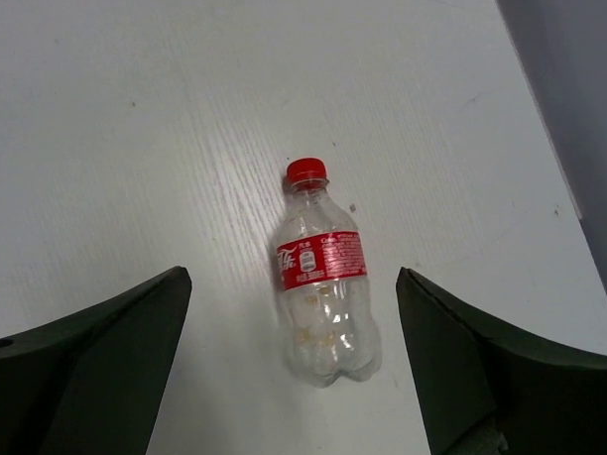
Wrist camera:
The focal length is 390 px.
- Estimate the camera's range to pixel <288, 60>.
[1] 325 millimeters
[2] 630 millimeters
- 1
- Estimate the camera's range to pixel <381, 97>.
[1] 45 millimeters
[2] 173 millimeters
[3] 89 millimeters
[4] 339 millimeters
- 4
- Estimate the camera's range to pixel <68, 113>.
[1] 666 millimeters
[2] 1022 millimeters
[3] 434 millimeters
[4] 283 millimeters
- 4
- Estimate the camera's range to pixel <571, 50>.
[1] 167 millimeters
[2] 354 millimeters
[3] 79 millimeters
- 2
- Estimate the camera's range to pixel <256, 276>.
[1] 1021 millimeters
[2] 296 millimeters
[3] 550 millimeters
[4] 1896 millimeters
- 2
